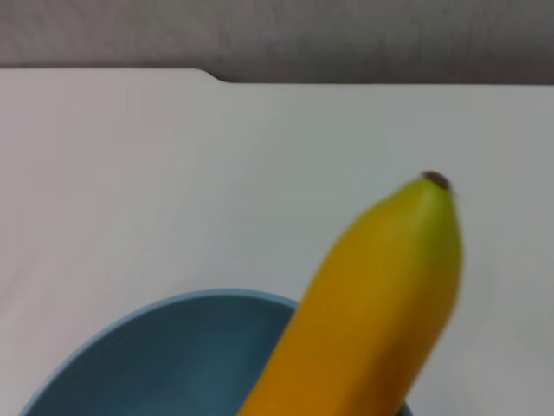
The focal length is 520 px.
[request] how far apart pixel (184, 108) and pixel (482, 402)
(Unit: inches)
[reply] 15.0
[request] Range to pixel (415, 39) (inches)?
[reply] 18.4
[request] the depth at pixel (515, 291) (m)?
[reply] 0.312
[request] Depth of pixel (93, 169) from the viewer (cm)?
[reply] 49.5
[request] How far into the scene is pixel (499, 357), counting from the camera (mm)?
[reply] 288
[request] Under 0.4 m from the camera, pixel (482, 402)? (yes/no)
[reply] yes
